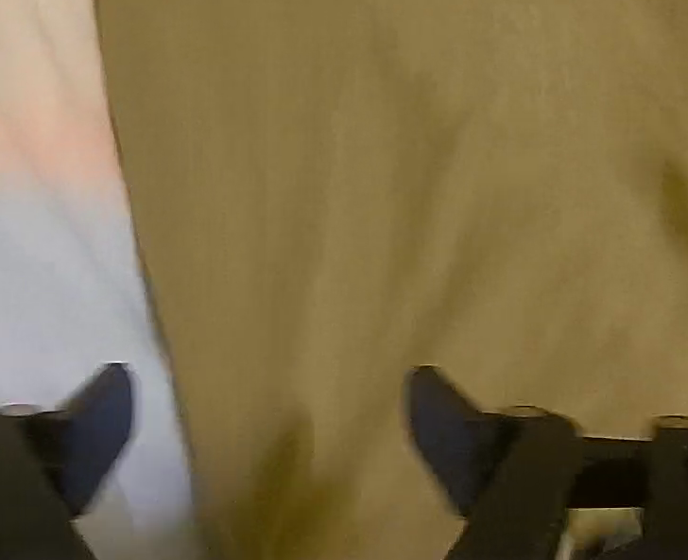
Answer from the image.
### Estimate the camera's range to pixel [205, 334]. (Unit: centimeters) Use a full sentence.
Pixel [205, 334] has a depth from the camera of 27 cm.

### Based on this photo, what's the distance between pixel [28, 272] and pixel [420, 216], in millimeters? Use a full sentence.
The direct distance between pixel [28, 272] and pixel [420, 216] works out to 180 mm.

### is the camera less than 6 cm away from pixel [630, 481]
No

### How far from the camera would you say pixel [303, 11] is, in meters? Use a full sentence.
Relative to the camera, pixel [303, 11] sits at a depth of 0.38 m.

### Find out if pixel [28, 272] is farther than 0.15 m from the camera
Yes

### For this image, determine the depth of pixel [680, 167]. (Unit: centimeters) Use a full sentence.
In camera coordinates, pixel [680, 167] has a depth of 42 cm.

